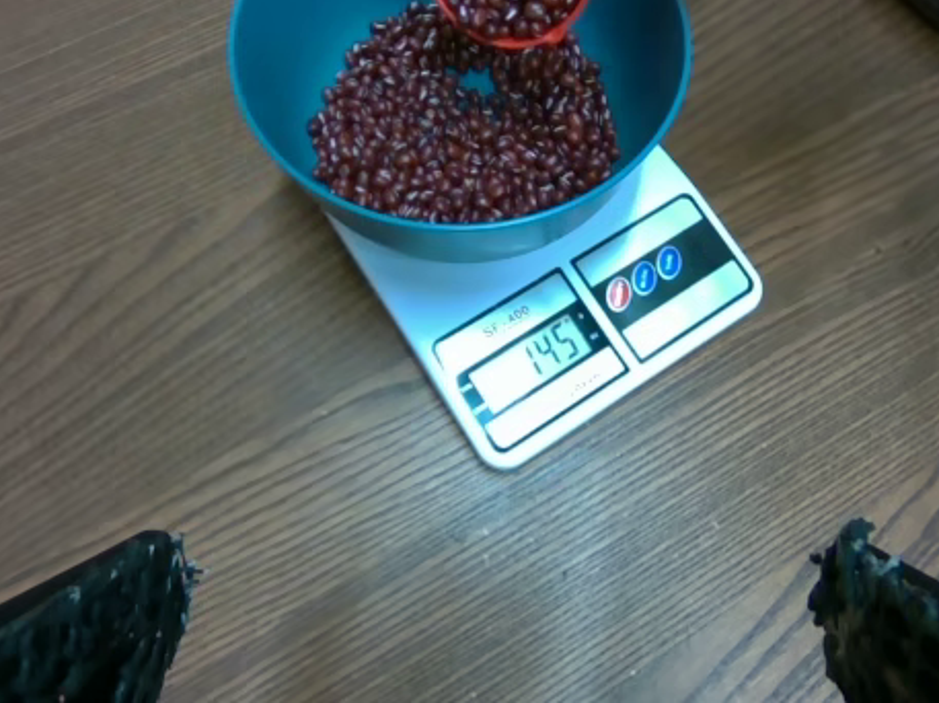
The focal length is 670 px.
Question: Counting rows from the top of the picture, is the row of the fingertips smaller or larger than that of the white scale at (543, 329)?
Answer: larger

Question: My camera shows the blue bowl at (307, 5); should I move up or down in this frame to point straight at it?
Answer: up

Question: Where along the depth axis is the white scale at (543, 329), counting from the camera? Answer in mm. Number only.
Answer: 291

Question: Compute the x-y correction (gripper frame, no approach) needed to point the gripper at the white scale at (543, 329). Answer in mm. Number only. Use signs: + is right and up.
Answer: [14, -54]

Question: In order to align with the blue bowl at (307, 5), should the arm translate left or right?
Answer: left

